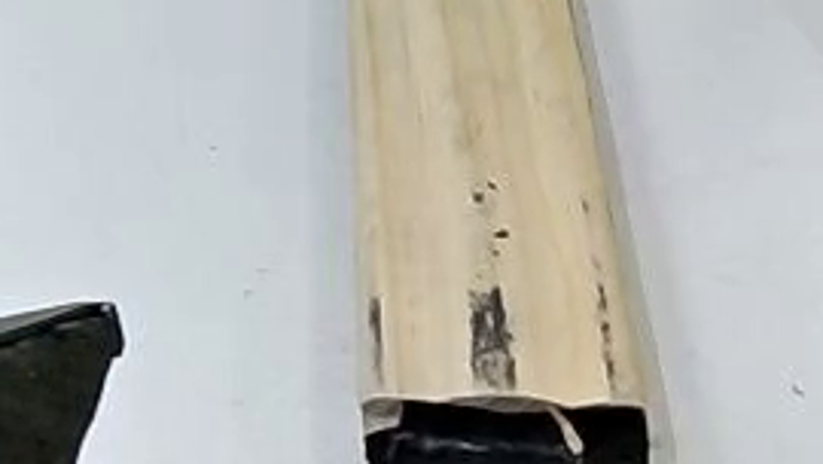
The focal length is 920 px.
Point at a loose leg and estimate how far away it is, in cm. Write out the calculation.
Location: (467, 90)
Opposite edges: (355, 133), (602, 123)
Size in pixels = sqrt((602 - 355)^2 + (133 - 123)^2) = 247 px
Physical size ≈ 3.5 cm
Distance = focal length * physical size / size in pixels = 920 * 3.5 / 247 = 13.0 cm
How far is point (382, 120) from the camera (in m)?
0.131
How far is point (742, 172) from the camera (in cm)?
15.6
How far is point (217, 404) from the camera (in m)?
0.140
